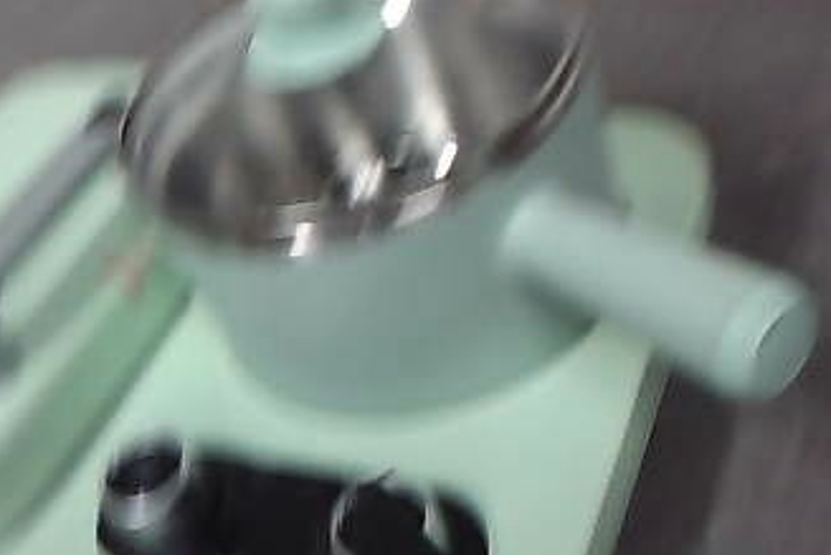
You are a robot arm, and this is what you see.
What advance is still needed to bring the fingertips level with the knob located at column 312, row 3? Tell me briefly.
About 10 inches.
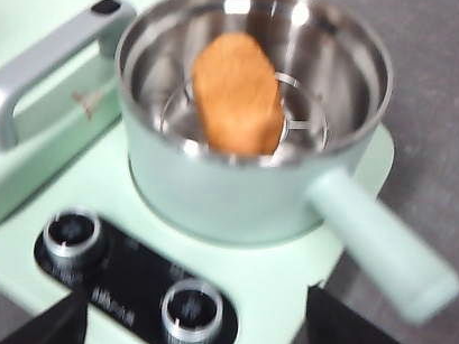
What advance is still needed to bring the fingertips level with the straight side handle located at column 382, row 245? Tell me briefly.
About 4 inches.
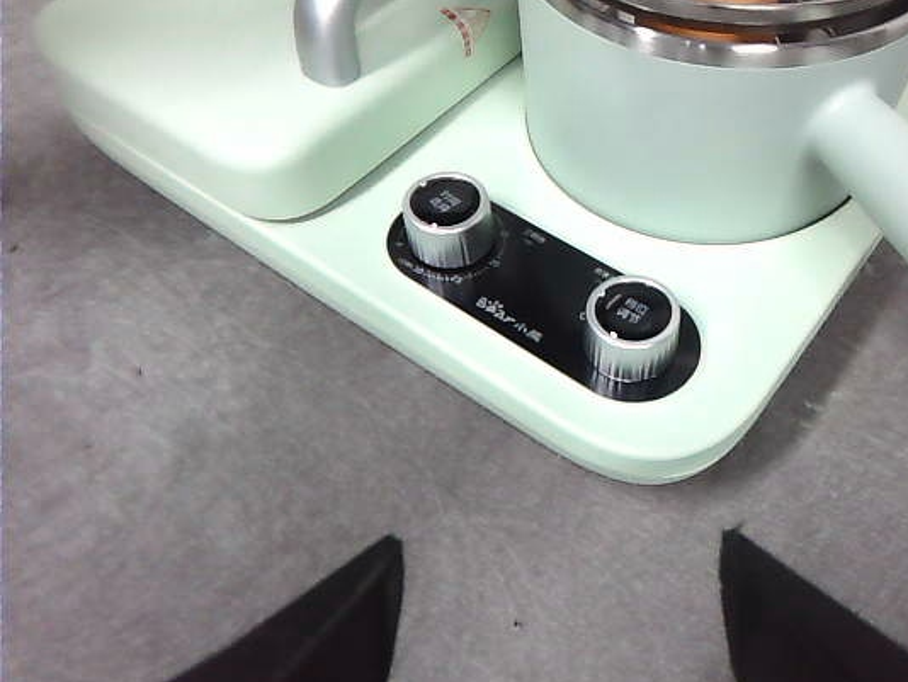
What advance is still needed to bring the fingertips level with the steamer located at column 716, row 123? Tell me briefly.
About 6 inches.
